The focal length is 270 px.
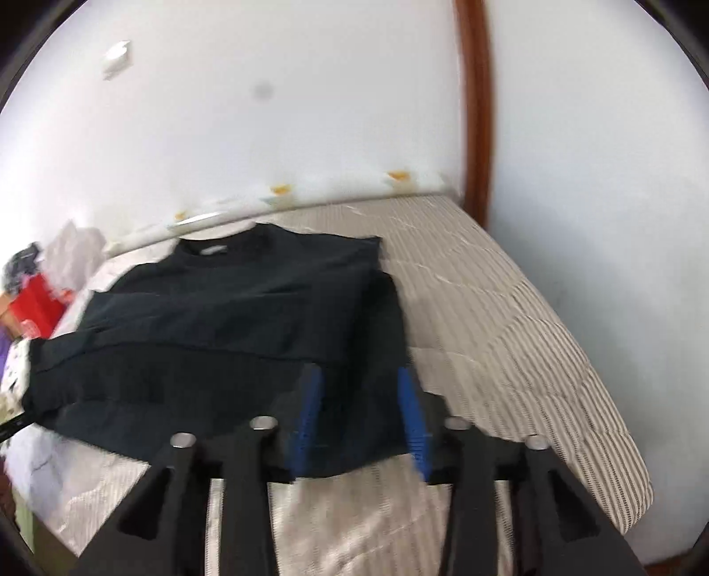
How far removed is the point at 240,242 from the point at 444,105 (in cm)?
48.7

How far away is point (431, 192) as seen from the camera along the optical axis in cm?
55.9

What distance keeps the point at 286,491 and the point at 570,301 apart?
484mm

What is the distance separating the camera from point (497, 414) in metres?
0.196

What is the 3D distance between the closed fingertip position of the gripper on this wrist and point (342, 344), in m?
0.081

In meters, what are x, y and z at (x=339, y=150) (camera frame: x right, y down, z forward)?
(-0.040, -0.311, 0.495)

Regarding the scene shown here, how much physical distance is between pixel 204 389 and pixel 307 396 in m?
0.143

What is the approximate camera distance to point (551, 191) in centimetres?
35.8

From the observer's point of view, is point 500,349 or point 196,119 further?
point 196,119

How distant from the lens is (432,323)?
285mm

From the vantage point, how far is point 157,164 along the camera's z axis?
1.439ft

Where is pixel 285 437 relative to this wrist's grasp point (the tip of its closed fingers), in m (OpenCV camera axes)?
(-0.022, 0.002, -0.059)

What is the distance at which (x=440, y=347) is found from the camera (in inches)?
10.21

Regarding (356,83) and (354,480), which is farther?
(356,83)

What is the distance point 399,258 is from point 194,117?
518 mm

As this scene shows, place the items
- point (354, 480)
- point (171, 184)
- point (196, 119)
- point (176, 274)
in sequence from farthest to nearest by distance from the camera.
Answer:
point (171, 184)
point (196, 119)
point (176, 274)
point (354, 480)

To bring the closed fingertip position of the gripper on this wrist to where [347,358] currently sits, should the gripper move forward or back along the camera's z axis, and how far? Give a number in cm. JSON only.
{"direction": "forward", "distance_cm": 7.4}

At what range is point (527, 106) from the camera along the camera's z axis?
0.332 meters

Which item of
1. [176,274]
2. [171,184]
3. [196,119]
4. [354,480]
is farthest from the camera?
[171,184]

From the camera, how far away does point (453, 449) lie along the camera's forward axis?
67mm

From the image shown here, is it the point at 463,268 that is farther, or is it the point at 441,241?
the point at 441,241

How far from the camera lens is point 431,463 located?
0.062 metres

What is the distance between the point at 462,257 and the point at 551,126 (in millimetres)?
295

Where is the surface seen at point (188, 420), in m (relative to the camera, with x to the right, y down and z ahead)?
(-0.133, 0.091, 0.169)

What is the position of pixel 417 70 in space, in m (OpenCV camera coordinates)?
(0.117, -0.470, 0.395)

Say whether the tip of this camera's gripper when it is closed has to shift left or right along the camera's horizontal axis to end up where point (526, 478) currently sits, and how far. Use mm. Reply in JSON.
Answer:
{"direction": "right", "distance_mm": 45}

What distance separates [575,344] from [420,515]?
24.3cm
